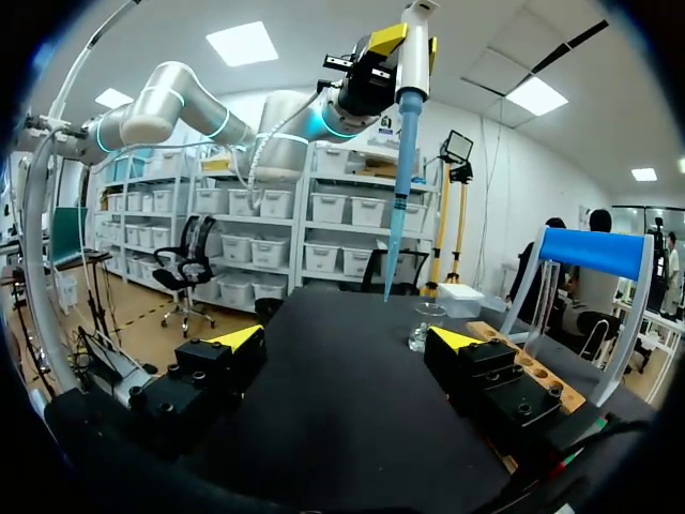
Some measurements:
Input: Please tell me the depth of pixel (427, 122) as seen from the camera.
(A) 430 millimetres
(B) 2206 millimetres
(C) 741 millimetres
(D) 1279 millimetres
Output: B
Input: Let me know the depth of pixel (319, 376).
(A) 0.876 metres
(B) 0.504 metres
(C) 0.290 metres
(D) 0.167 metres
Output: C
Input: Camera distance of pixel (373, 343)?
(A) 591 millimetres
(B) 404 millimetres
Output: B
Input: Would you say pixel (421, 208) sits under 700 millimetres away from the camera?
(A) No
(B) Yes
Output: A
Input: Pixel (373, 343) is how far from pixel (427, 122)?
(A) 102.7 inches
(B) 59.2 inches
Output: A
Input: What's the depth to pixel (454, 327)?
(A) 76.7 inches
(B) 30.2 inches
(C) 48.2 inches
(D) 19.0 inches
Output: D
